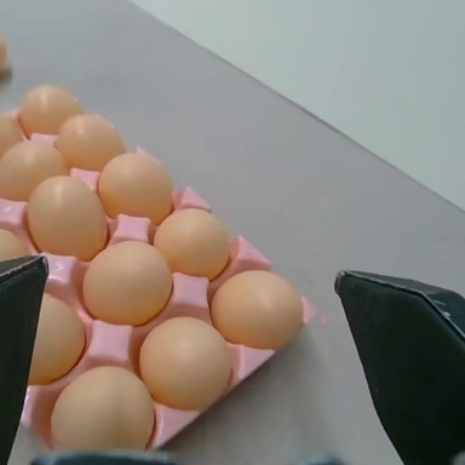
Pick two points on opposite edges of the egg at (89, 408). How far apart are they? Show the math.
True span ≈ 3.9 cm
Edge pixels: (53, 408), (153, 408)
Span in pixels = 153 − 53 = 100 px
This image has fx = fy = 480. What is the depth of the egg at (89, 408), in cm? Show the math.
Depth = focal length × true span ÷ span in pixels = 480 × 3.9 ÷ 100 = 18.7 cm
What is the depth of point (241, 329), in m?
0.214
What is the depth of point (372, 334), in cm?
8.9
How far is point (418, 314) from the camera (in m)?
0.074
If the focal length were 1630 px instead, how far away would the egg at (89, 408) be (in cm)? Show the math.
Depth = focal length × true span ÷ span in pixels = 1630 × 3.9 ÷ 100 = 63.6 cm
